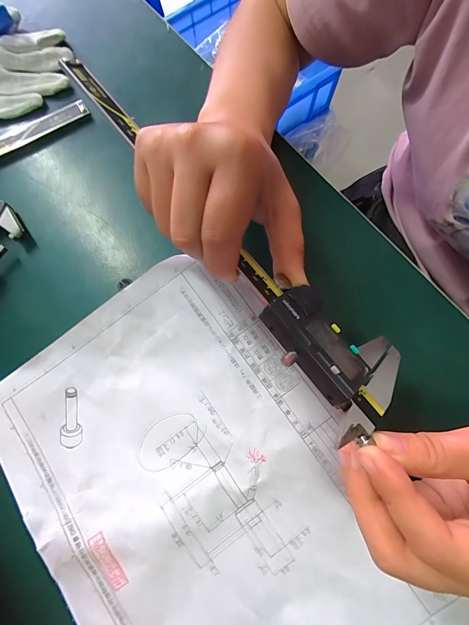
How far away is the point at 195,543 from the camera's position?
198 mm

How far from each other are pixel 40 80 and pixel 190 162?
0.800ft

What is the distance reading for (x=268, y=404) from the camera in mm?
211

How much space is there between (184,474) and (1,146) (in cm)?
29.8

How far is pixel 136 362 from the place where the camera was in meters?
0.221

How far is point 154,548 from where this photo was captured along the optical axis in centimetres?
19.6

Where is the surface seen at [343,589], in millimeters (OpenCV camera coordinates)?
(66, 168, 191)

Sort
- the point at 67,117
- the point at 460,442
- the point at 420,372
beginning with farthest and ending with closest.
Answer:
1. the point at 67,117
2. the point at 420,372
3. the point at 460,442

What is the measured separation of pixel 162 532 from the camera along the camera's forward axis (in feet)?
0.647

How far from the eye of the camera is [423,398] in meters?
0.225

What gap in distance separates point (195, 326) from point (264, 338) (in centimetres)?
4.8

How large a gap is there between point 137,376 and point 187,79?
0.899 feet

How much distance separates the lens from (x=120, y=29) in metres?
0.298

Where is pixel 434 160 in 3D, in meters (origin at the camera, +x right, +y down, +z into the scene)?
(0.134, -0.102, 0.211)

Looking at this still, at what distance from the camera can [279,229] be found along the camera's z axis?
180 mm

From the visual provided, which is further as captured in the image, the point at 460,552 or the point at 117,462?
the point at 117,462

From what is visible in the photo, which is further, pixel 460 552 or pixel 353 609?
pixel 353 609

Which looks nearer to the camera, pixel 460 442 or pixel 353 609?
pixel 460 442

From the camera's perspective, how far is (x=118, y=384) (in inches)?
8.65

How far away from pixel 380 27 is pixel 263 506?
308 mm

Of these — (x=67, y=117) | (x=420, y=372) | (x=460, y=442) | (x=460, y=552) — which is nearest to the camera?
(x=460, y=552)

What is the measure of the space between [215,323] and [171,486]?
0.110 meters

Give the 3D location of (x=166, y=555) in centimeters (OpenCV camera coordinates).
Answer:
(-4.2, 15.1, 19.5)
